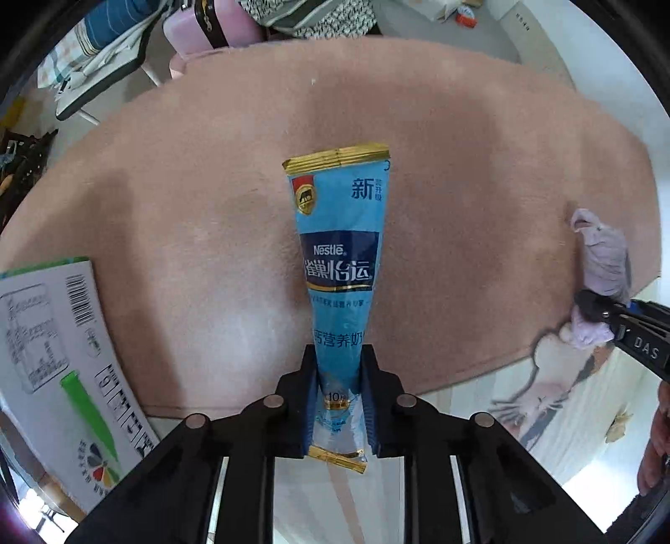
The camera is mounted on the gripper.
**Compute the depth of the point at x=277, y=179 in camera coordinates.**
129 mm

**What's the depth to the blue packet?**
79 mm

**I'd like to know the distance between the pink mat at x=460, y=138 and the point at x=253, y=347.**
183 mm

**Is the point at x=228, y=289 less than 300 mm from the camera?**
yes

